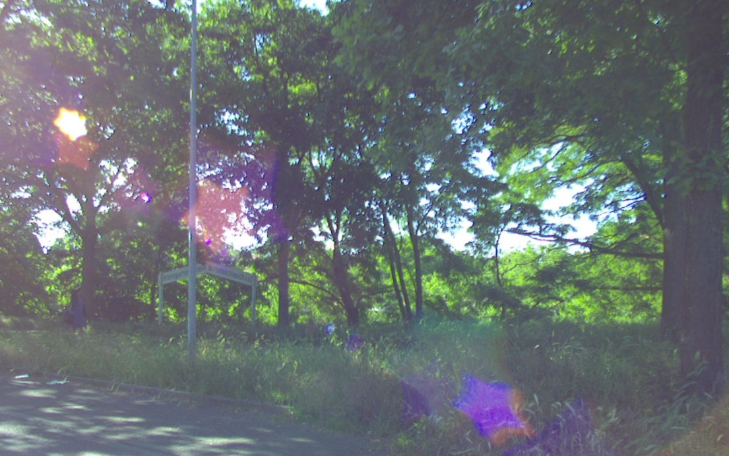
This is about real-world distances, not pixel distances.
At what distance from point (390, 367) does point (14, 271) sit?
1178 inches

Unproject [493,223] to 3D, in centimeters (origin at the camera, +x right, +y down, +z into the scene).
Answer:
(406, -11, 2201)

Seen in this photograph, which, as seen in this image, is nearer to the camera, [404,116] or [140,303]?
[404,116]

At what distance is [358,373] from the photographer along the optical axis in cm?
773

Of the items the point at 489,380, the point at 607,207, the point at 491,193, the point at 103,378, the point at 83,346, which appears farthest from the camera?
the point at 491,193

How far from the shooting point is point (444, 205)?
2243 centimetres

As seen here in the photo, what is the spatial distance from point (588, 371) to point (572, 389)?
1.28 ft

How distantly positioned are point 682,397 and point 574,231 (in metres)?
22.1

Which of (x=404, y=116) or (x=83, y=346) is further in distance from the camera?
(x=83, y=346)

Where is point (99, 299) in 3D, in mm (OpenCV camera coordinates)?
(-10715, 2769, 25351)

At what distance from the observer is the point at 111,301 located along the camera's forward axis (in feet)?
83.9

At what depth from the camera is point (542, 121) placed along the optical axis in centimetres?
865

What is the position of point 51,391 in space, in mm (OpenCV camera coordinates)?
(-4926, 2494, 9685)

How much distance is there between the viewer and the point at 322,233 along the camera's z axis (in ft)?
79.7

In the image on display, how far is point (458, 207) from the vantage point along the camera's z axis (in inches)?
883

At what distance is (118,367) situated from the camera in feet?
33.2

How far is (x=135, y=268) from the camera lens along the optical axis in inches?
1013

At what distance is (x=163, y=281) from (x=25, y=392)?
46.8 ft

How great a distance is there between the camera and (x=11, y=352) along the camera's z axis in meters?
12.1

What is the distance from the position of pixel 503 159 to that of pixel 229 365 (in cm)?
1983

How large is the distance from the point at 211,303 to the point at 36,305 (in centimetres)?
908

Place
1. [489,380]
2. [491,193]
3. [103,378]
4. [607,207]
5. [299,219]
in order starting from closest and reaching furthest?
1. [489,380]
2. [103,378]
3. [299,219]
4. [607,207]
5. [491,193]

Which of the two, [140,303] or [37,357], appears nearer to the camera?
[37,357]
